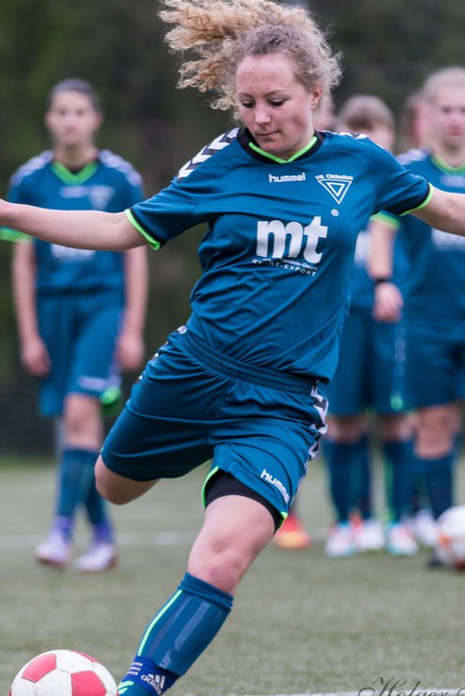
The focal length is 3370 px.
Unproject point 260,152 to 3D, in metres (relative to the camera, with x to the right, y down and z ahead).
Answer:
(0.07, -0.48, 8.26)

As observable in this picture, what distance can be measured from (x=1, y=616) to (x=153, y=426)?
14.1ft

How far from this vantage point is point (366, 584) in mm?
14020

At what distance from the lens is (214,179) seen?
826cm

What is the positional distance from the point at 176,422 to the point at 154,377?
13cm

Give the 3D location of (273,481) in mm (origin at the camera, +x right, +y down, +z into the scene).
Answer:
(97, 314, 7950)

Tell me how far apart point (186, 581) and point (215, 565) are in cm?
13

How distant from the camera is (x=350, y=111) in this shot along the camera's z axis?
16.2 metres

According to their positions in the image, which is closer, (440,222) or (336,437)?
(440,222)

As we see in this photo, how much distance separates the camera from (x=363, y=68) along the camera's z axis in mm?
36067

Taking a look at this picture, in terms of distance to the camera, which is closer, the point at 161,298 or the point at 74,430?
the point at 74,430

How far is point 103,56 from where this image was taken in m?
36.2

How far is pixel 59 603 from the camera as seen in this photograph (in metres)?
13.1

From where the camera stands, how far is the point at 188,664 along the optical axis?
7949 mm

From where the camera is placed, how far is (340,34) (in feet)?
118

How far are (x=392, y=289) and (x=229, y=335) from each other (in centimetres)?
625

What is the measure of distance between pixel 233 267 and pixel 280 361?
0.89 feet

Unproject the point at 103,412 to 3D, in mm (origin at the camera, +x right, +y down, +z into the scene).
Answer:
(-619, 313, 16232)

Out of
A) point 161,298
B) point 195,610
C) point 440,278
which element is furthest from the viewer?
point 161,298

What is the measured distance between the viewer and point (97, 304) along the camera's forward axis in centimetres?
1539

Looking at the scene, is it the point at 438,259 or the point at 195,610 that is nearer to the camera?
the point at 195,610

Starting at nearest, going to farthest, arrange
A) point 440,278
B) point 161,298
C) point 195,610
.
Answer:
point 195,610 → point 440,278 → point 161,298

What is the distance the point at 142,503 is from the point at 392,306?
435 inches
